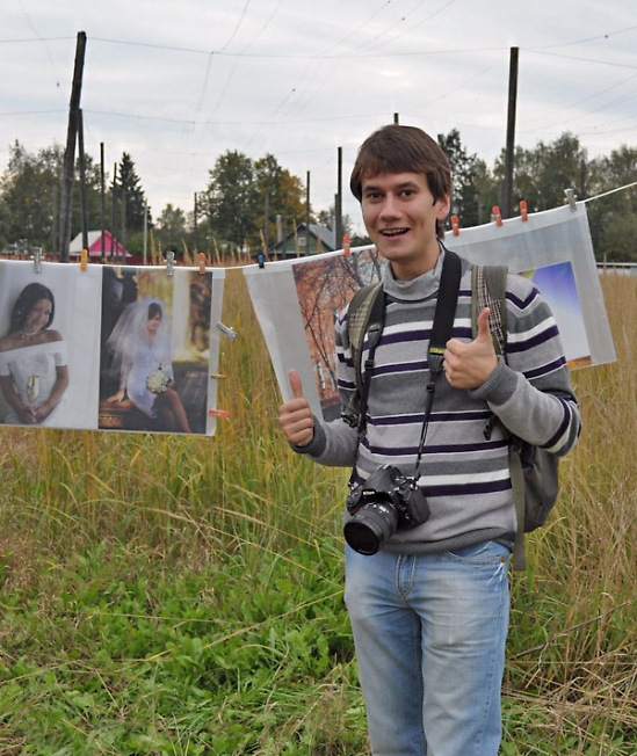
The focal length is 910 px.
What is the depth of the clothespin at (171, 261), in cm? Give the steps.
Endpoints: (170, 250), (170, 275)
Real size ≈ 10.5 cm
Size in pixels = 275 - 250 = 25 px
Distance = focal length · real size / size in pixels = 910 · 10.5 / 25 = 382.2 cm
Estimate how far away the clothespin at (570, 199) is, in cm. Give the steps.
Endpoints: (569, 187), (571, 211)
Real size ≈ 9.5 cm
Size in pixels = √((571 - 569)² + (211 - 187)²) = 24 px
Distance = focal length · real size / size in pixels = 910 · 9.5 / 24 = 360.2 cm
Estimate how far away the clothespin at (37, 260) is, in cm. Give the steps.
Endpoints: (37, 246), (37, 273)
Real size ≈ 11.1 cm
Size in pixels = 273 - 246 = 27 px
Distance = focal length · real size / size in pixels = 910 · 11.1 / 27 = 374.1 cm
